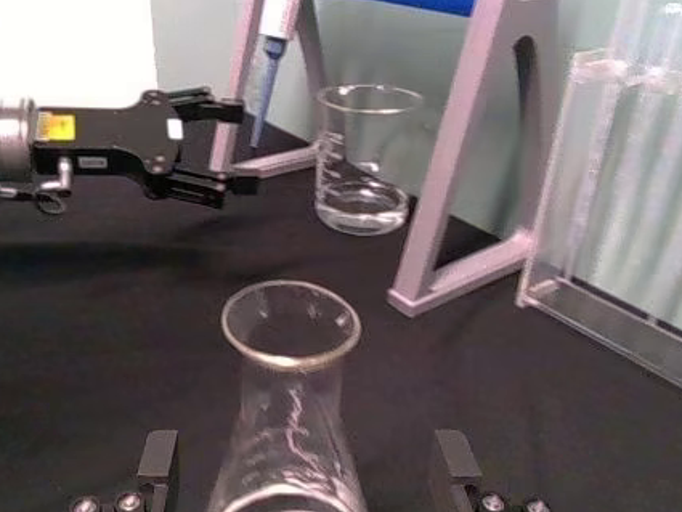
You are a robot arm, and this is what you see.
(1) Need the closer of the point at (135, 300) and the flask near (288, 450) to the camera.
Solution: The flask near (288, 450)
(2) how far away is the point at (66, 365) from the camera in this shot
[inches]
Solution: 15.5 inches
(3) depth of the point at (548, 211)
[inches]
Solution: 18.2 inches
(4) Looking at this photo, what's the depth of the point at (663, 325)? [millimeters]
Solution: 482 millimeters
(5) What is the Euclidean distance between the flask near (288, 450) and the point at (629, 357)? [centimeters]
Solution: 31.8 centimeters
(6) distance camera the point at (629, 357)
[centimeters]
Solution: 44.3 centimeters
